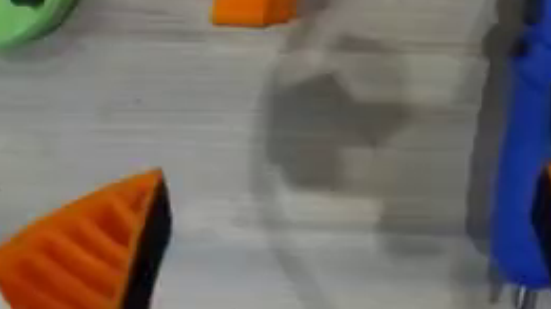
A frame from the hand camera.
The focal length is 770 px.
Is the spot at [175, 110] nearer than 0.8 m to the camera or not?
Yes
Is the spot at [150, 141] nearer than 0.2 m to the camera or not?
No
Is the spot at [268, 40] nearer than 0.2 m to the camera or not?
No
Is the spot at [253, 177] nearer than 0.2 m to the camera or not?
No
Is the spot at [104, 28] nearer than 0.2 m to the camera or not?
No
